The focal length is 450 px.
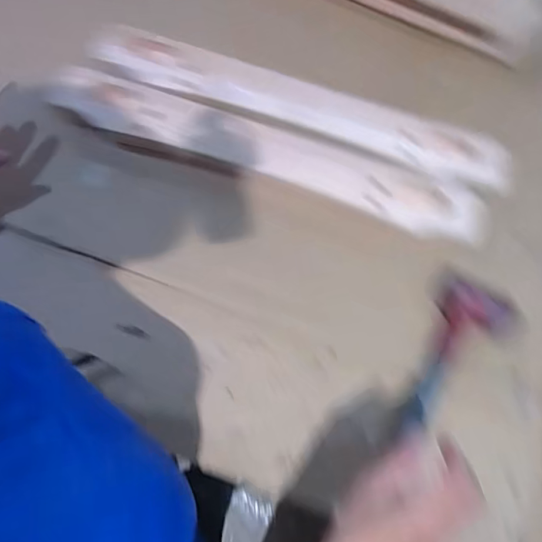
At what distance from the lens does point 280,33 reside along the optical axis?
2.112 feet

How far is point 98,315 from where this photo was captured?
46.7 centimetres

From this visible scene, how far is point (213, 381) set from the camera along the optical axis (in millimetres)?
460

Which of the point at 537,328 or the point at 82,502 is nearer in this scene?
the point at 82,502

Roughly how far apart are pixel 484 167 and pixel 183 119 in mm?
344

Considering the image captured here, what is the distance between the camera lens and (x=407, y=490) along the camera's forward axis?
1.074ft

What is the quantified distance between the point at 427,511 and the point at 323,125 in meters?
0.39

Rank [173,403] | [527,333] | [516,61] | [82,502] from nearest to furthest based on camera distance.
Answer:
[82,502], [173,403], [527,333], [516,61]

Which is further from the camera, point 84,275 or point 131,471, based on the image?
point 84,275

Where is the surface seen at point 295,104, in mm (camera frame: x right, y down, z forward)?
(28, -188, 510)

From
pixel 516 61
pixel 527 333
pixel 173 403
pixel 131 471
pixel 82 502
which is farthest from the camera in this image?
pixel 516 61

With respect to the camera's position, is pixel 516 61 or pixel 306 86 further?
pixel 516 61

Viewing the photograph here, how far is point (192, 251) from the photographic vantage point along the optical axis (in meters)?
0.48

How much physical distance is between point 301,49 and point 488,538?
636mm

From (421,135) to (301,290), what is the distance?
22.6cm

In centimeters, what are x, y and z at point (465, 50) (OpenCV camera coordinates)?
(25.3, -28.6, 58.6)

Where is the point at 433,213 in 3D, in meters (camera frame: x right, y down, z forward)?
(0.181, -0.064, 0.502)

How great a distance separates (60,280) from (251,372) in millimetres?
221

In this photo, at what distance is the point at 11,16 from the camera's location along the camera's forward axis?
76.0 centimetres

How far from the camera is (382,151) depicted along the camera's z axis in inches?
19.97

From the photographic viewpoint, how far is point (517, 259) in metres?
0.49

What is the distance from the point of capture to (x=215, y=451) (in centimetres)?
44.2

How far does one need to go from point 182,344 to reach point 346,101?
1.072ft
